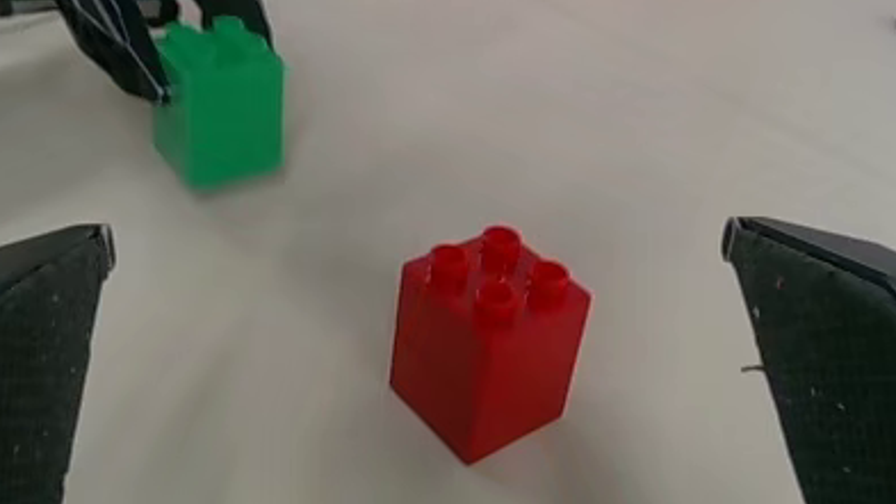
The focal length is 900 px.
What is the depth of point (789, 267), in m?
0.090
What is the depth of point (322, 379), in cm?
22.5
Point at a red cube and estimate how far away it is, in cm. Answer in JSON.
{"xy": [493, 315], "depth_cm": 18.9}
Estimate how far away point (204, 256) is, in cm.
26.6
